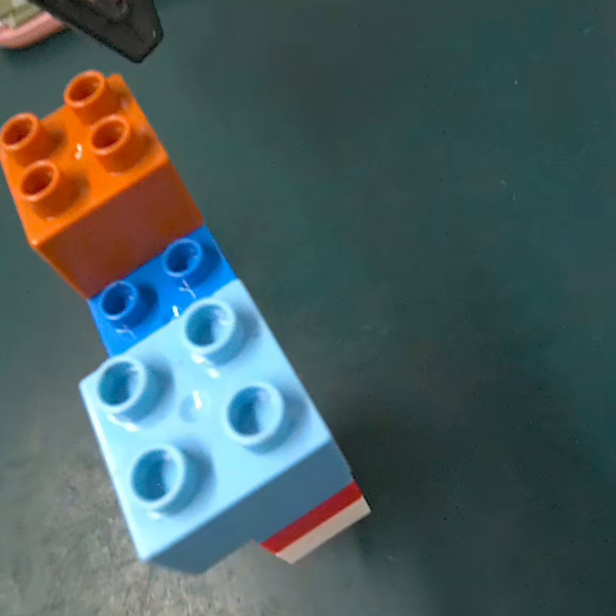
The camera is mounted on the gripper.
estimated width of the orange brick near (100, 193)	3.3 centimetres.
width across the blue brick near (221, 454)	3.5 centimetres.
